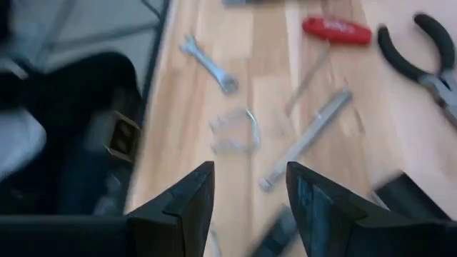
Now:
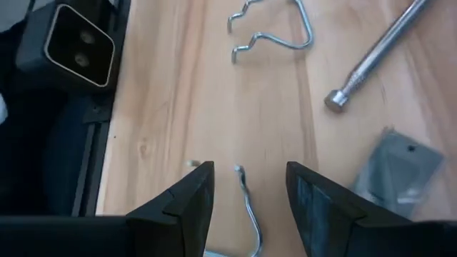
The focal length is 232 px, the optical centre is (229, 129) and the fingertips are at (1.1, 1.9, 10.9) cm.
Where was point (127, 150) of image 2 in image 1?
[143, 197]
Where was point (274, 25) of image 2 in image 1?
[238, 132]
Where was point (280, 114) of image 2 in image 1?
[235, 188]
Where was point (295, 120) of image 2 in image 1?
[242, 193]
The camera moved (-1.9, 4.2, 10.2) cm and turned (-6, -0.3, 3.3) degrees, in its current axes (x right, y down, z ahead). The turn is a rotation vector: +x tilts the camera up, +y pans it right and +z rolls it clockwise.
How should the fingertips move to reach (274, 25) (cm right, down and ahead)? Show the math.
Same point in image 1: (238, 132)
Lens distortion: small
With the camera's turn undone = (238, 132) rotated by (6, 0.3, -3.3) degrees = (239, 107)
Disparity in y = 107 - 25 = 82 px
Pixels from centre = 107 - 129 = -22 px
Depth = (focal length * move down - pixels from centre * move ahead) / disparity = (232 * 4.2 - (-22) * 10.2) / 82 = (974.4 - (-224.4)) / 82 = 1198.8 / 82 = 14.6 cm
Right of the camera = (x - centre x) * depth / focal length = (274 - 229) * 14.6 / 232 = 2.8 cm
Down from the camera = (y - centre y) * depth / focal length = (25 - 129) * 14.6 / 232 = -6.5 cm
From the fingertips = (right, down, depth) - fingertips = (2.8, -6.5, 14.6) - (1.1, 1.9, 10.9) = (1.7, -8.4, 3.7) cm
Is that point where the fingertips would close? no
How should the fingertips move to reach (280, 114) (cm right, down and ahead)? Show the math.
Same point in image 1: (235, 188)
Lens distortion: small
With the camera's turn undone = (235, 188) rotated by (6, 0.3, -3.3) degrees = (239, 162)
Disparity in y = 162 - 114 = 48 px
Pixels from centre = 162 - 129 = 33 px
Depth = (focal length * move down - pixels from centre * move ahead) / disparity = (232 * 4.2 - 33 * 10.2) / 48 = (974.4 - 336.6) / 48 = 637.8 / 48 = 13.3 cm
Right of the camera = (x - centre x) * depth / focal length = (280 - 229) * 13.3 / 232 = 2.9 cm
Down from the camera = (y - centre y) * depth / focal length = (114 - 129) * 13.3 / 232 = -0.9 cm
From the fingertips = (right, down, depth) - fingertips = (2.9, -0.9, 13.3) - (1.1, 1.9, 10.9) = (1.8, -2.8, 2.4) cm
Is that point where the fingertips would close? no
